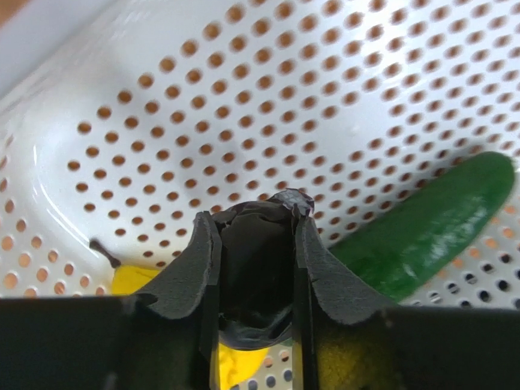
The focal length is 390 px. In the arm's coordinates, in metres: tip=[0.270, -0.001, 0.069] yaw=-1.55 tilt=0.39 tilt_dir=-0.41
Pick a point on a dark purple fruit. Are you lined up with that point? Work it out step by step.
Dark purple fruit: at (260, 260)
Going straight down, the gripper lands at: (263, 227)
Gap right in the picture: about -0.006 m
Gap up in the picture: about 0.007 m (measured parallel to the ground, though from here the point appears below the landing spot)
Picture right, in the arm's axes = (cos(yaw), sin(yaw)) = (cos(-1.55), sin(-1.55)) = (0.021, -1.000)
Picture up, in the arm's axes = (-sin(yaw), cos(yaw)) = (1.000, 0.021)
Move = gap right * picture right + gap up * picture up = -0.006 * (0.021, -1.000) + 0.007 * (1.000, 0.021) = (0.007, 0.006) m
New position = tip + move = (0.270, -0.001) + (0.007, 0.006) = (0.277, 0.005) m
Length of the move = sqrt(0.007^2 + 0.006^2) = 0.009 m
Lined up (within 0.02 m)? 0.009 < 0.02, so yes
